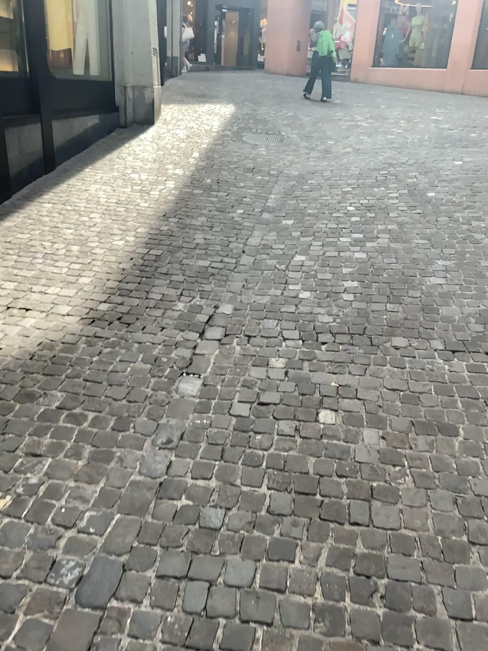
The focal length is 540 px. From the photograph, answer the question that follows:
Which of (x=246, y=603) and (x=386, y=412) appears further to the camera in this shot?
(x=386, y=412)

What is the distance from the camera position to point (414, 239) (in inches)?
167

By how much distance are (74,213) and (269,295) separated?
2225 mm

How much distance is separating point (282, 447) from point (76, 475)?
809 millimetres

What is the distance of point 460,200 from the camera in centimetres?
496

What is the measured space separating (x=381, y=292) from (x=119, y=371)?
5.72 feet

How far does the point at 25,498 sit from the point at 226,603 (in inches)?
32.5

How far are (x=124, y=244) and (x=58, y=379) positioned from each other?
1790 mm

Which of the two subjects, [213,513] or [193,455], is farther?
[193,455]

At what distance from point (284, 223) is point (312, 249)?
578 millimetres

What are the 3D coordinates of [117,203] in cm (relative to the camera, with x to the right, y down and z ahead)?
(-116, -105, 500)

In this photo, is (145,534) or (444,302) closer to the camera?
(145,534)

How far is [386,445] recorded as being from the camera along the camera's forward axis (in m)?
2.22

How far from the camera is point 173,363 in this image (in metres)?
2.77

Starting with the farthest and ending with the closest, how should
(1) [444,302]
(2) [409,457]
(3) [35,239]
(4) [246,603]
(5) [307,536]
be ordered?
1. (3) [35,239]
2. (1) [444,302]
3. (2) [409,457]
4. (5) [307,536]
5. (4) [246,603]

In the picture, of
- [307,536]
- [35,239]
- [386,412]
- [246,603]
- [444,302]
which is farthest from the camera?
[35,239]

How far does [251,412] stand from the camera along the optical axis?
7.98 ft

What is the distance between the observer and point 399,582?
1.66m

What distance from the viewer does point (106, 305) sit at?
3.28m

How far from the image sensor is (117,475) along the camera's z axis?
2.07m

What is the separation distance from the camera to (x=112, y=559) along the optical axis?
5.72ft

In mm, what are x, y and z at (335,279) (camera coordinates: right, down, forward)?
(621, -259, 3656)

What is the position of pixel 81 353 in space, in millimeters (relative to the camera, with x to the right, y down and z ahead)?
(-831, 180, 2797)
